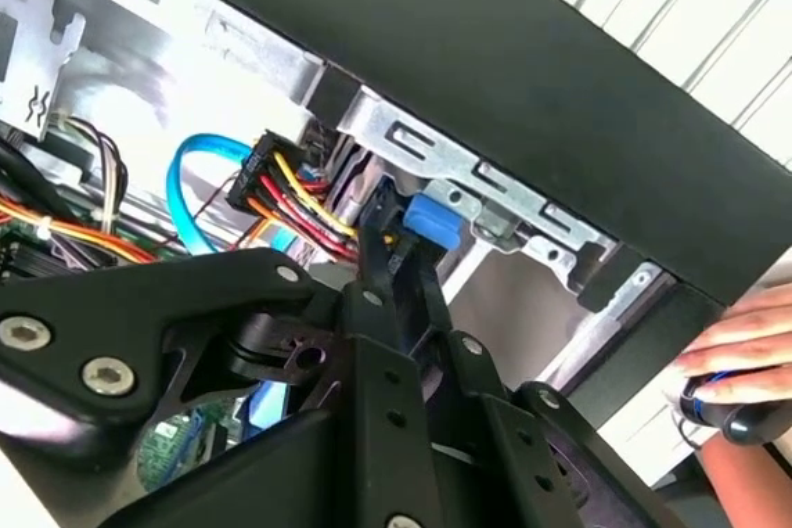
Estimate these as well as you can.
What gripper opening do I need for the disk in centimetres? Roughly is fine.
Answer: around 1 cm
How far is the disk from me, looking through this camera in centimetres? Roughly is fine.
Answer: around 15 cm
Longest visible extent of the disk in centimetres? Roughly is fine.
Answer: around 2 cm
